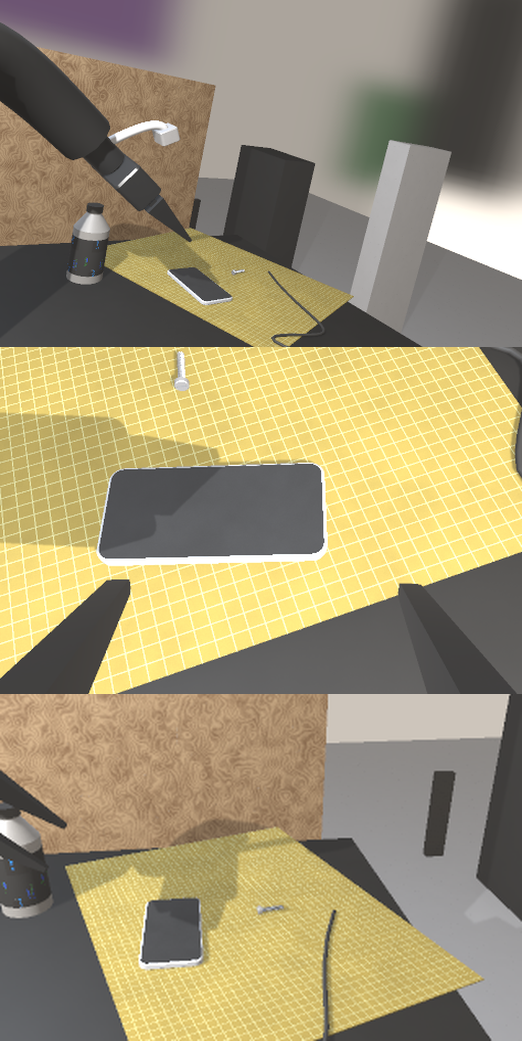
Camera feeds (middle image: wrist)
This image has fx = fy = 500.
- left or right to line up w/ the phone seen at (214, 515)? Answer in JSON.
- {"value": "left"}
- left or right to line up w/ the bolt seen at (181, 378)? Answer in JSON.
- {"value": "left"}
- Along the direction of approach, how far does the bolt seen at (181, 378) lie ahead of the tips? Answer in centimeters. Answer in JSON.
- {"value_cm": 26.1}
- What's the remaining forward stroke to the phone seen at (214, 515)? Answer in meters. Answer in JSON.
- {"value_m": 0.168}
